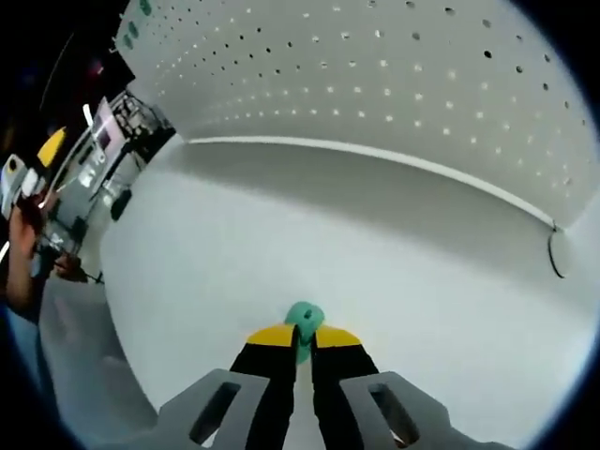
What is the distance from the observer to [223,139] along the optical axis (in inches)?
12.06

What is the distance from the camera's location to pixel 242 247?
0.179m

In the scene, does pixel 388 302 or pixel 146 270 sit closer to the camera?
pixel 388 302

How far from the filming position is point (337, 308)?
12.9cm

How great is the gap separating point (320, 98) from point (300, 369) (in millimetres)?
228

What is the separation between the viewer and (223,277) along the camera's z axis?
0.556 ft

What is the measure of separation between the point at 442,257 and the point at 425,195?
0.058 m

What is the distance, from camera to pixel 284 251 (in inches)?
6.45

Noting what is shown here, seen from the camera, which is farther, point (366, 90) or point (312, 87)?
point (312, 87)

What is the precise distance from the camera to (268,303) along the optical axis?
0.478 feet

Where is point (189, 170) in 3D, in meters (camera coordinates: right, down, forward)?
(-0.206, -0.113, 0.306)

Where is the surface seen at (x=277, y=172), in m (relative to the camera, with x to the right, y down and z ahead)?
(-0.029, -0.067, 0.216)

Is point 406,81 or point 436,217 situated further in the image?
point 436,217

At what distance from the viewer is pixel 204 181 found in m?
0.264

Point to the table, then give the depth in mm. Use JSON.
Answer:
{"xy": [281, 245], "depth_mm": 168}

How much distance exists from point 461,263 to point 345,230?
0.323 ft

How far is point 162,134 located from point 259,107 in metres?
4.139

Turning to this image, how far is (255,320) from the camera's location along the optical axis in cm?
14.1
